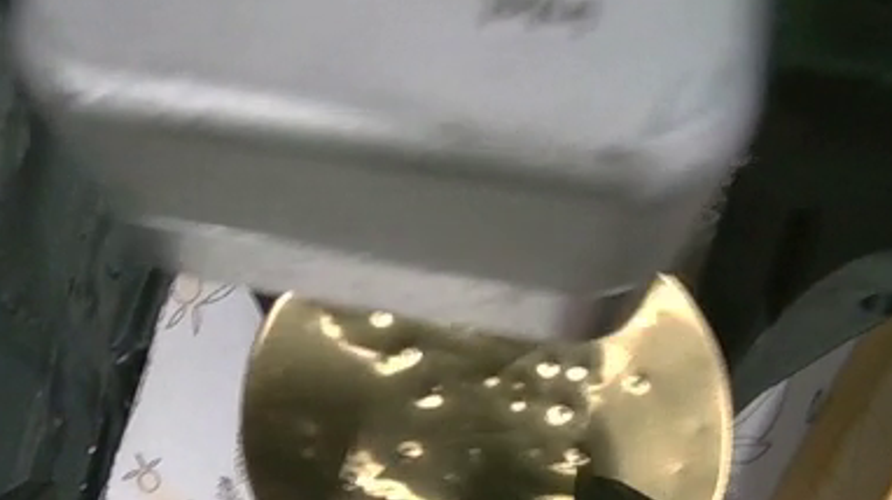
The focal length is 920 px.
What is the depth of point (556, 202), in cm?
4.8
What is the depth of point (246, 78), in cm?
4.8
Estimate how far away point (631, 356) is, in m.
0.147
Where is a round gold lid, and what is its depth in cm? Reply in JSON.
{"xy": [419, 454], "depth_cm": 15.5}
